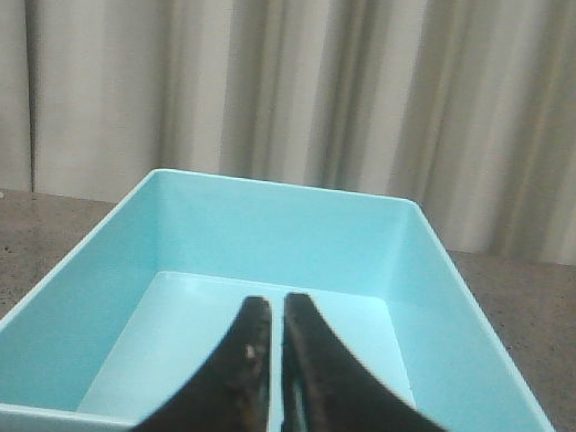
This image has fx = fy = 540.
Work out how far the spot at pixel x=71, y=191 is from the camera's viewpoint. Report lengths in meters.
0.684 m
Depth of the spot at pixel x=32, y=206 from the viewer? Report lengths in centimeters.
64.3 cm
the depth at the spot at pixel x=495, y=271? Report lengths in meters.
0.658 m
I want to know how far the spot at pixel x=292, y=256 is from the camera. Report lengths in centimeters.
52.0 cm
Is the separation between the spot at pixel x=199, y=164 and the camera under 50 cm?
No
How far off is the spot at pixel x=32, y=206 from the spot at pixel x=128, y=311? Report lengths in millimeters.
283 mm
